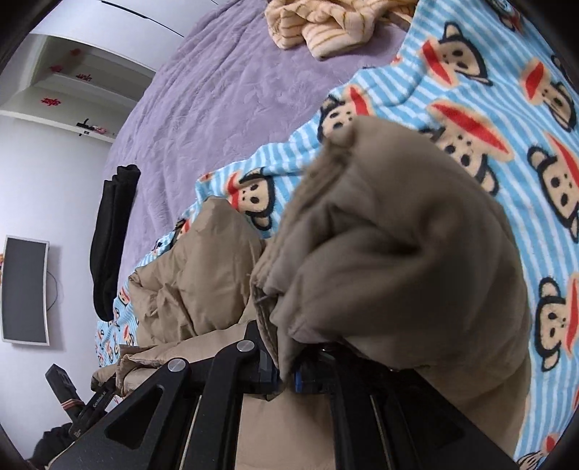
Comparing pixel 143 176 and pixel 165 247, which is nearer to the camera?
pixel 165 247

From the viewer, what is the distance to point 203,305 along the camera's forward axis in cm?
19.7

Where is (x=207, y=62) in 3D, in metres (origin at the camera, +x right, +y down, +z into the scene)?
(-0.199, -0.486, 0.409)

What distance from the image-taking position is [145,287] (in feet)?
0.868

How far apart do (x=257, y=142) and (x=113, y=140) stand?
2.049m

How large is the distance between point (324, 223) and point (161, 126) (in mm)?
579

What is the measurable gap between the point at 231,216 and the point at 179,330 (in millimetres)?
149

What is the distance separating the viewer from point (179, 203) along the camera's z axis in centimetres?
34.4

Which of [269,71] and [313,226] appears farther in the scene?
[269,71]

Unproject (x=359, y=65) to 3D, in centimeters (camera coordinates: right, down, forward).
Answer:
(8.6, -20.6, 17.9)

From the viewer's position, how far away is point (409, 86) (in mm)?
141

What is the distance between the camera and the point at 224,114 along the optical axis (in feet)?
1.064

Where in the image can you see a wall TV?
(25, 289)

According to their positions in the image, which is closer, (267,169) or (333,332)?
(333,332)

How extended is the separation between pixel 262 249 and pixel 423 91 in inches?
8.48

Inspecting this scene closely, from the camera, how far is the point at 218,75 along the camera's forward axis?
366mm

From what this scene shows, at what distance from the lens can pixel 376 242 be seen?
0.189ft

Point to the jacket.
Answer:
(391, 260)

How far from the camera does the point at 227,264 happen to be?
0.604ft
